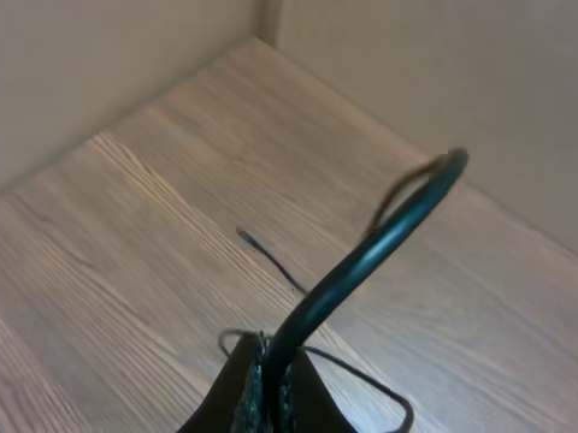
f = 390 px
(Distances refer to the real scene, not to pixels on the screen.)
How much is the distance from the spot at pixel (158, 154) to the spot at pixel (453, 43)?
approximately 48.5 centimeters
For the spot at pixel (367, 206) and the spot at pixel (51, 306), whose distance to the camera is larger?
the spot at pixel (367, 206)
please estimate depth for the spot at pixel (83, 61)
approximately 55.0 centimeters
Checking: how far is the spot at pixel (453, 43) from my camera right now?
approximately 57.7 centimeters
